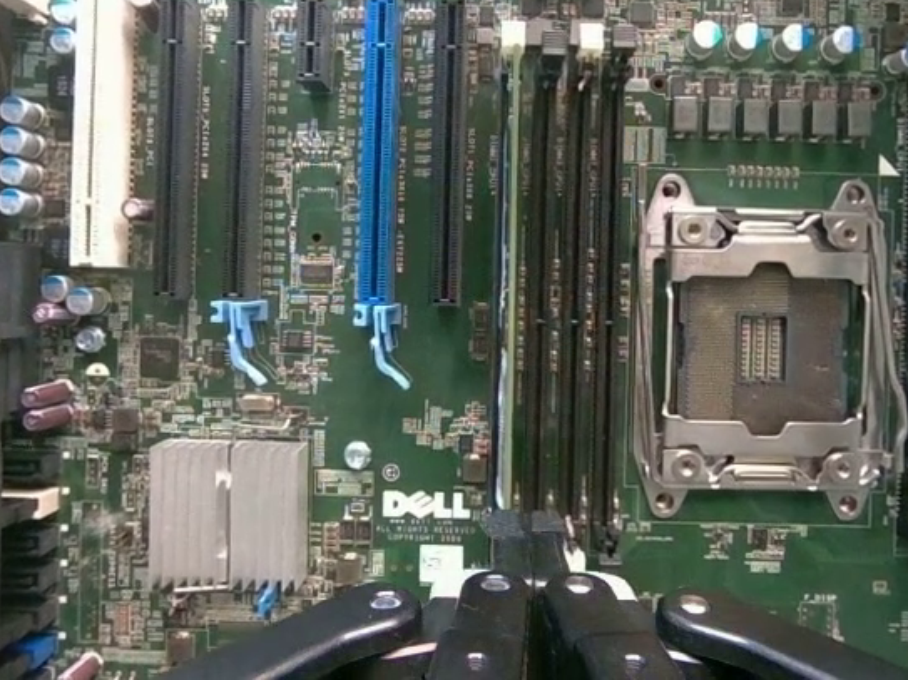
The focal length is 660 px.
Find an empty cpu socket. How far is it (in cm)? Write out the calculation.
Position in the image: (771, 331)
Endpoints: (761, 489), (766, 210)
Span in the image = √((766 - 761)² + (489 - 210)²) = 279 px
Real span ≈ 8.4 cm
Distance = focal length · real span / span in the image = 660 · 8.4 / 279 = 19.9 cm
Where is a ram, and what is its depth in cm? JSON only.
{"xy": [504, 298], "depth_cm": 20.0}
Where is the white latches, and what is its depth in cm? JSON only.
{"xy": [512, 37], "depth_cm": 18.5}
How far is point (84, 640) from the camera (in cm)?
20.3
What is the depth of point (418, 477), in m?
0.203
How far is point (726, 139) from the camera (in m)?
0.202
